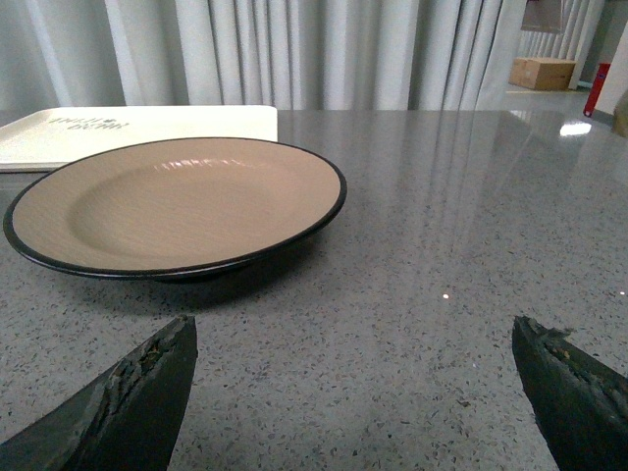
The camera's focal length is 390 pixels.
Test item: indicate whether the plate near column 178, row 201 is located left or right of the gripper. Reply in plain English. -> From the hand's current position, the plate near column 178, row 201 is to the left.
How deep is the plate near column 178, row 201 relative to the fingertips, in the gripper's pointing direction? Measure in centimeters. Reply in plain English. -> For the fingertips to be even with the plate near column 178, row 201, the arm must advance 21.7 cm.
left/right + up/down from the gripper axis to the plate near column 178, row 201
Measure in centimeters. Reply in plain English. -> The in-plane displacement from the gripper axis to the plate near column 178, row 201 amounts to 12.0 cm left and 6.3 cm down.
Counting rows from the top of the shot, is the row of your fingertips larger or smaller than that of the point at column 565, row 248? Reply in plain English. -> The row number is larger for the fingertips.
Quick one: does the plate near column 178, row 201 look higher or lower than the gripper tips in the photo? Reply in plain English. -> In the photo, the plate near column 178, row 201 appears higher than the gripper tips.
